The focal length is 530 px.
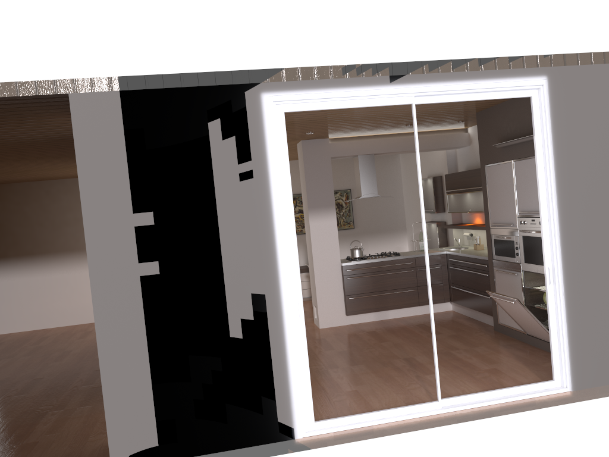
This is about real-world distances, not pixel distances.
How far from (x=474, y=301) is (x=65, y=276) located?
23.6 ft

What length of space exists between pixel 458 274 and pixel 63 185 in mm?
7121

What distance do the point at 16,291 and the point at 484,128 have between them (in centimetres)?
842

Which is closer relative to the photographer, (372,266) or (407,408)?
(407,408)

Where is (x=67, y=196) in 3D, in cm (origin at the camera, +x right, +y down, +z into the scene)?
(-436, -59, 971)

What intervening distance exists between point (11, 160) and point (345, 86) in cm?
480

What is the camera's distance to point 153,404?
3829 mm

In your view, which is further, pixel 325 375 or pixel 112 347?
pixel 325 375

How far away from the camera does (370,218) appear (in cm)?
1071

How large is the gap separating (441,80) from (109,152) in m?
2.57

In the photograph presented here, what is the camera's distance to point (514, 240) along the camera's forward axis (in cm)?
592

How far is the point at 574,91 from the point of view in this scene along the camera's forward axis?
4.36 m

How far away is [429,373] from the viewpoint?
5.19 metres

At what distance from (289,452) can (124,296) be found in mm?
1714

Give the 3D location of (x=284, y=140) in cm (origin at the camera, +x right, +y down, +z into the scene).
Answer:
(-15, -66, 399)

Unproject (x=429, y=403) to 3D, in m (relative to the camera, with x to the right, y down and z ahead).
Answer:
(1.00, 1.40, 4.24)

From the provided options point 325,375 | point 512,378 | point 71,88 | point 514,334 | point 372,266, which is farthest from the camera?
point 372,266

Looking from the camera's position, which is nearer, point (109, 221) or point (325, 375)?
point (109, 221)

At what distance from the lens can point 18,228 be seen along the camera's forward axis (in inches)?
377

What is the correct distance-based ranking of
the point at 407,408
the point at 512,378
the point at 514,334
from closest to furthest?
the point at 407,408
the point at 512,378
the point at 514,334

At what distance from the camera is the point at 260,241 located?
394cm

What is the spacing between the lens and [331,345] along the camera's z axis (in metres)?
6.61

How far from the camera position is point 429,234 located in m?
8.95
